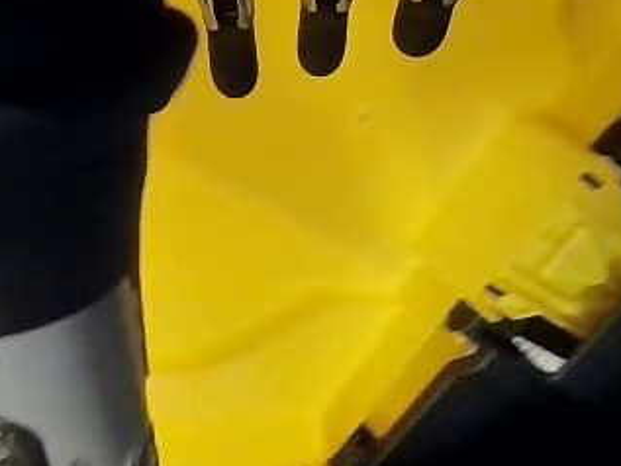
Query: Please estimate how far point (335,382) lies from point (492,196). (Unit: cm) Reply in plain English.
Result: It comes to 12.8 centimetres.
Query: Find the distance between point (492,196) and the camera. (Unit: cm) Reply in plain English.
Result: Close to 31.2 centimetres.
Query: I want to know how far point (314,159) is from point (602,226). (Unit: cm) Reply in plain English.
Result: Somewhere around 15.8 centimetres.
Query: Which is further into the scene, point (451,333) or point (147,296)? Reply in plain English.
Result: Point (451,333), by depth.
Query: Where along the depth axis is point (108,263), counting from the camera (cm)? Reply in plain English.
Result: 6.0 centimetres.
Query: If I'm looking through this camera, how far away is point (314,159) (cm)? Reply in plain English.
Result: Close to 25.3 centimetres.
